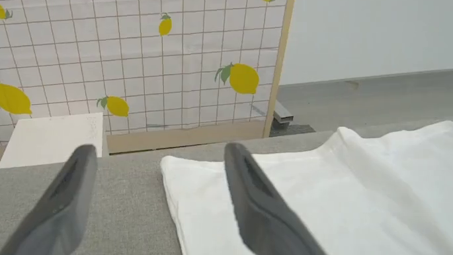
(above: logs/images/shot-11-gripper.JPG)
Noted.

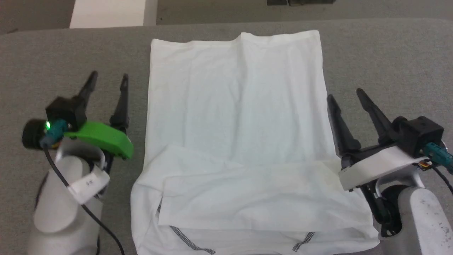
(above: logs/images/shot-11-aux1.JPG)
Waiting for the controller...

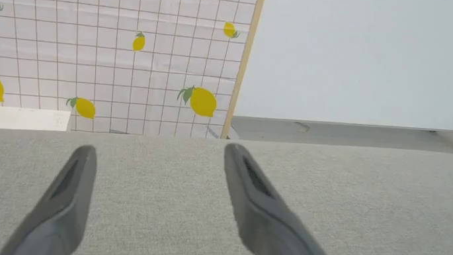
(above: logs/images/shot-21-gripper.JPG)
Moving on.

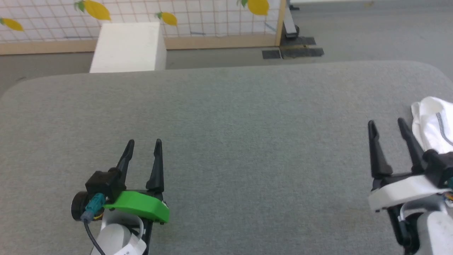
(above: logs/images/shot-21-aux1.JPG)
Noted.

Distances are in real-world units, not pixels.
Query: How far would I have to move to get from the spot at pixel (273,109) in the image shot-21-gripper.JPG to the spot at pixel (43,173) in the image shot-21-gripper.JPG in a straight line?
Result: 1045mm
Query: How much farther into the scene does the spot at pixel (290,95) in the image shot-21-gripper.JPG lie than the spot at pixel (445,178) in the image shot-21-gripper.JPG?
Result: 761mm
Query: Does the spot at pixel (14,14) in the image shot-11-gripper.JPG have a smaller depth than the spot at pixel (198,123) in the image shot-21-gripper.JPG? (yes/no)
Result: yes
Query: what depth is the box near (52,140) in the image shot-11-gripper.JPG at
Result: 688mm
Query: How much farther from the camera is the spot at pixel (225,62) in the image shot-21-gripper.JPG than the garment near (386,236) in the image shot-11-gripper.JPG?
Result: 644mm
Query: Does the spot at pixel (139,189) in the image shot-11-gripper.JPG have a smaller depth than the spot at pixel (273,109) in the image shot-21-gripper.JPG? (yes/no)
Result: yes
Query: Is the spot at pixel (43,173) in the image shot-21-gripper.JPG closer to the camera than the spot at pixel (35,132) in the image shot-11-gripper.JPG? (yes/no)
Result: yes
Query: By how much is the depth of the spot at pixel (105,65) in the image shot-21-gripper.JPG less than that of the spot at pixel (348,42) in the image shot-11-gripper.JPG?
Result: 333mm
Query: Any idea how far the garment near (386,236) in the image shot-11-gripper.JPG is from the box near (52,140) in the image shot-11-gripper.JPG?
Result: 665mm
